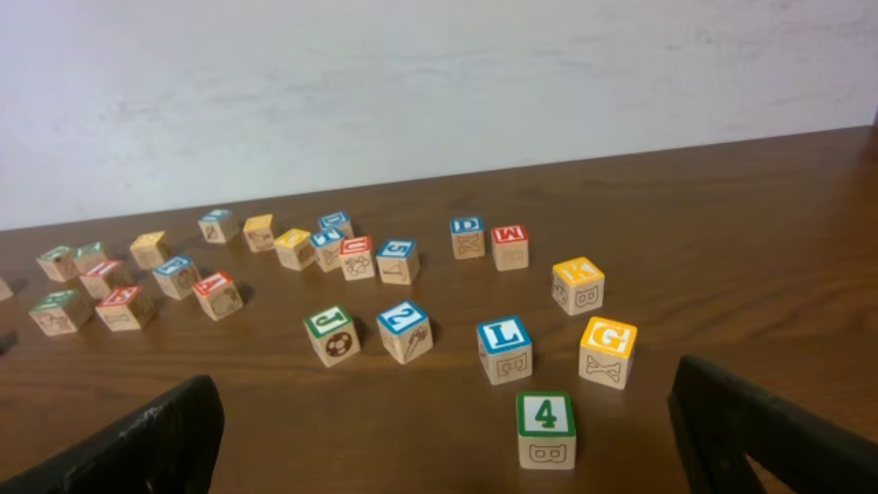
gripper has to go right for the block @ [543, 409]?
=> Yes.
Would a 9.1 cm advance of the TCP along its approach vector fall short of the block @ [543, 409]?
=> Yes.
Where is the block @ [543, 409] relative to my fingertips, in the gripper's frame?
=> Right: 6.0 cm / down: 11.6 cm / forward: 11.7 cm.
